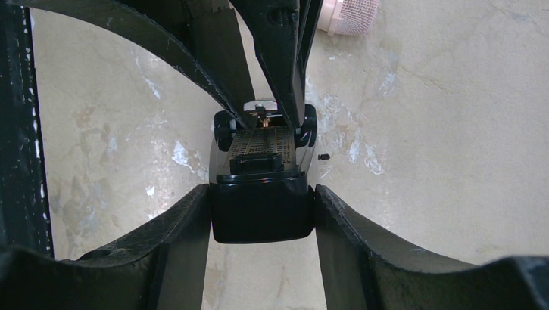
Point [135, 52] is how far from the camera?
31.5 cm

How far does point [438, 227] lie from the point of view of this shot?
32.5 cm

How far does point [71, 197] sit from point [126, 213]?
5.9 cm

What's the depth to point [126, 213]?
32.7 cm

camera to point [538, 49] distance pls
31.0 cm

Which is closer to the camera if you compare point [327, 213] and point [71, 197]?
point [327, 213]

